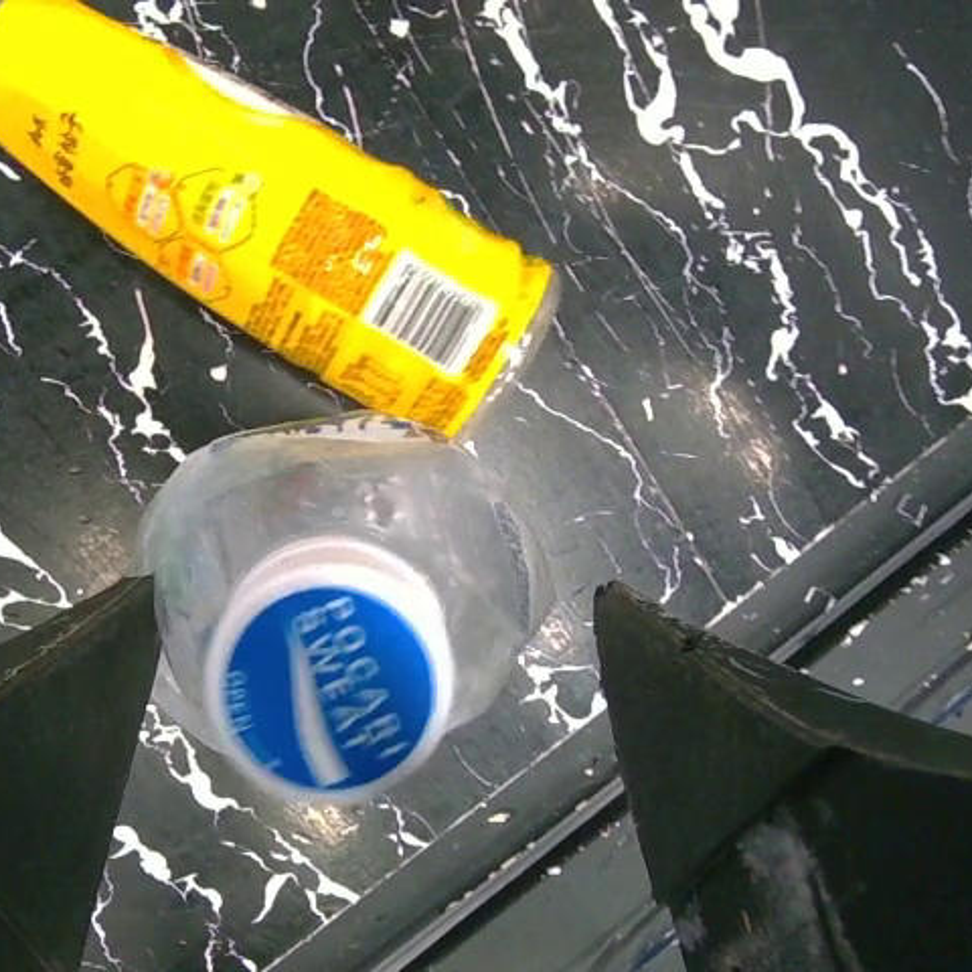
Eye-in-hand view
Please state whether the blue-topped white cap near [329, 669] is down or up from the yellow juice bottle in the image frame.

Down

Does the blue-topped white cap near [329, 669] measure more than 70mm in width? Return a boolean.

False

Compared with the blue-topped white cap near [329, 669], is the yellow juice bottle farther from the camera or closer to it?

Farther

